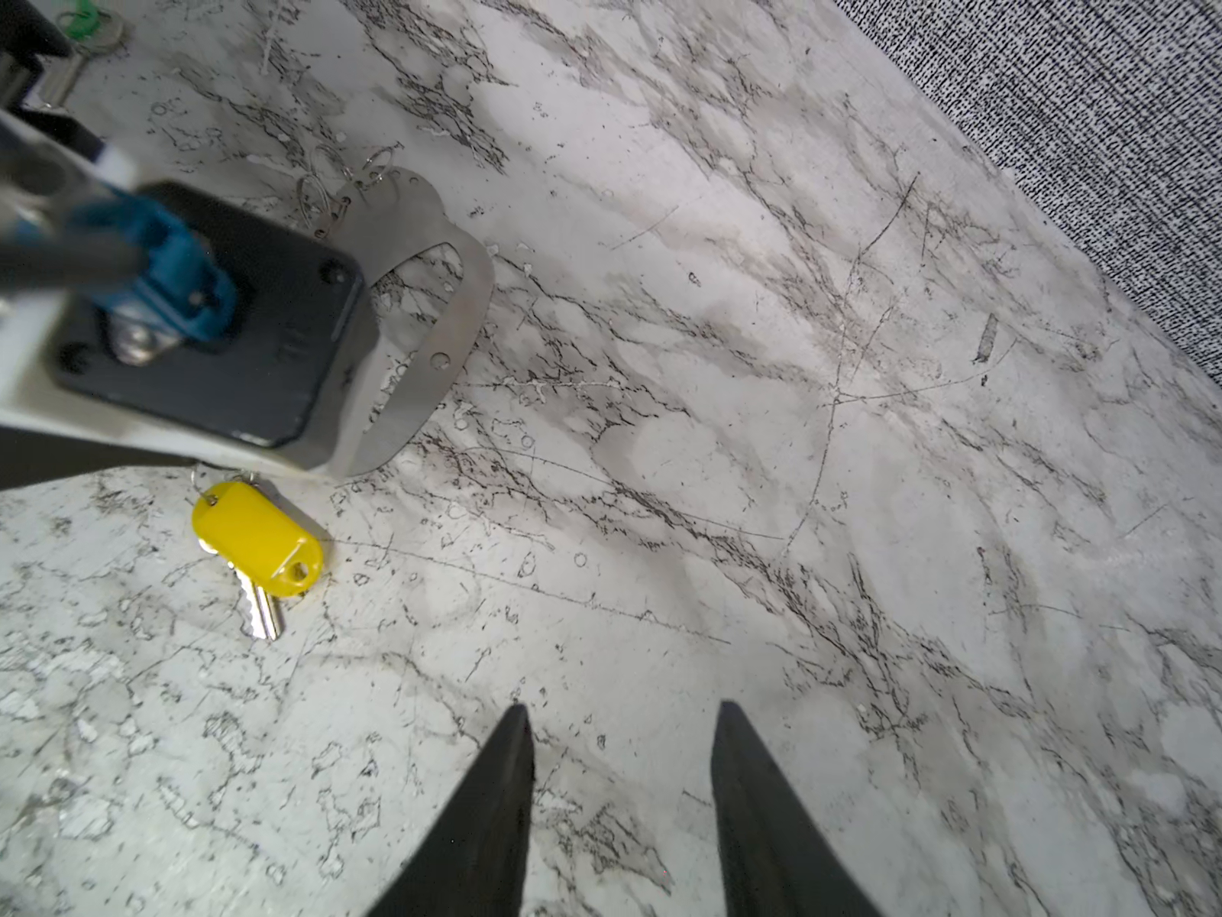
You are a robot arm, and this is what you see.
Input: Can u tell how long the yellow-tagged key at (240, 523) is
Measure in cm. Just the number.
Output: 5
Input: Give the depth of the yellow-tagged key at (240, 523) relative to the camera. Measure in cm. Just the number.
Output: 18
